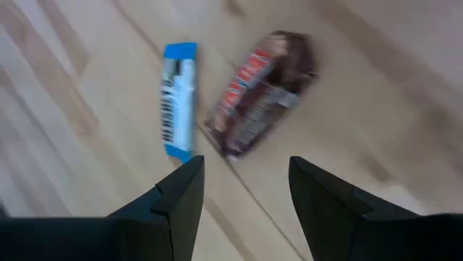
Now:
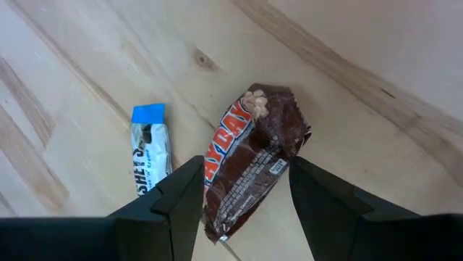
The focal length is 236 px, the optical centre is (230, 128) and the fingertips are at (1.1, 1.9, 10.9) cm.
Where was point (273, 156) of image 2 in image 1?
[286, 90]
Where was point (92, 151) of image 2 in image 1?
[124, 82]
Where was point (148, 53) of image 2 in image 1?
out of view
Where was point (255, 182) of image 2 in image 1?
[267, 111]
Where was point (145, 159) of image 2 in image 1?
[174, 90]
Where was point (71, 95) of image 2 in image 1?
[109, 31]
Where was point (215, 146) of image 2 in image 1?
[239, 80]
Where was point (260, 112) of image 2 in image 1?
[280, 54]
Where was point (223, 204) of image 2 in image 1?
[239, 127]
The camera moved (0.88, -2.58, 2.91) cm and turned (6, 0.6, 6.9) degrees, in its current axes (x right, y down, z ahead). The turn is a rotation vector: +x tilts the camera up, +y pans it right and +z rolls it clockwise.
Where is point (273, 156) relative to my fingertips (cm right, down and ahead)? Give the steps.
Match in image 1: (286, 90)
Lens distortion: small
With the camera's turn undone = (286, 90) rotated by (-6, -0.6, -6.9) degrees = (279, 109)
Disparity in y = 109 - 156 = -47 px
Pixels from centre = 109 - 128 = -19 px
Depth = (focal length * move down - pixels from centre * move ahead) / disparity = (236 * (-2.58) - (-19) * 2.91) / (-47) = (-608.88 - (-55.29)) / (-47) = -553.59 / (-47) = 11.8 cm
Right of the camera = (x - centre x) * depth / focal length = (273 - 230) * 11.8 / 236 = 2.2 cm
Down from the camera = (y - centre y) * depth / focal length = (156 - 128) * 11.8 / 236 = 1.4 cm
From the fingertips = (right, down, depth) - fingertips = (2.2, 1.4, 11.8) - (1.1, 1.9, 10.9) = (1.1, -0.5, 0.9) cm
Between the fingers? maybe
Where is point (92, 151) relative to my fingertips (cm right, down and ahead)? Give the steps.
Match in image 1: (124, 82)
Lens distortion: small
With the camera's turn undone = (124, 82) rotated by (-6, -0.6, -6.9) degrees = (119, 120)
Disparity in y = 120 - 151 = -31 px
Pixels from centre = 120 - 128 = -8 px
Depth = (focal length * move down - pixels from centre * move ahead) / disparity = (236 * (-2.58) - (-8) * 2.91) / (-31) = (-608.88 - (-23.28)) / (-31) = -585.6 / (-31) = 18.9 cm
Right of the camera = (x - centre x) * depth / focal length = (92 - 230) * 18.9 / 236 = -11.1 cm
Down from the camera = (y - centre y) * depth / focal length = (151 - 128) * 18.9 / 236 = 1.8 cm
From the fingertips = (right, down, depth) - fingertips = (-11.1, 1.8, 18.9) - (1.1, 1.9, 10.9) = (-12.2, -0.1, 8.0) cm
Between the fingers? no
